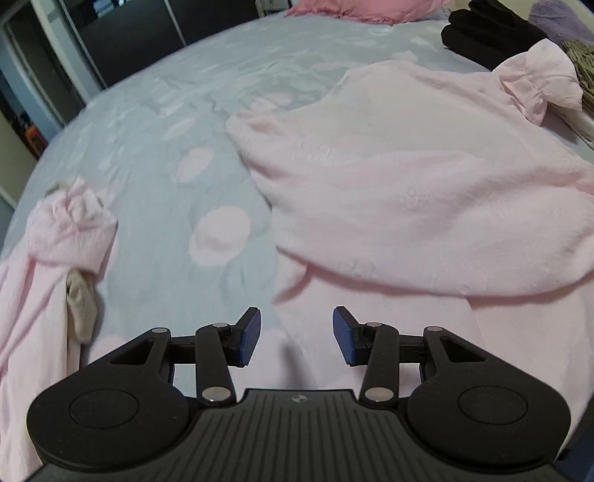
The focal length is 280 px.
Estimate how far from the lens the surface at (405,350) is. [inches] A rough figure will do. 4 in
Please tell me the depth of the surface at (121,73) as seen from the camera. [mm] 1425 mm
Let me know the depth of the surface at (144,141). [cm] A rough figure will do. 44 cm
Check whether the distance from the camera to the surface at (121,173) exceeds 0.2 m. yes
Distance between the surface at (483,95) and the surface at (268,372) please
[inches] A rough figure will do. 18 in
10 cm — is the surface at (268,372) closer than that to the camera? no
